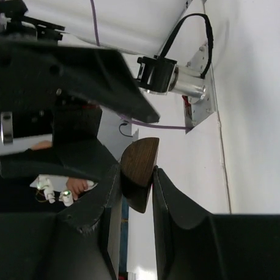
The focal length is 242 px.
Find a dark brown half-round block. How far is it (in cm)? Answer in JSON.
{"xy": [142, 160], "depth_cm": 13.0}
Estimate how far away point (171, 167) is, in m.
0.674
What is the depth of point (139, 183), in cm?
12.0
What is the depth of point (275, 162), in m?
0.357
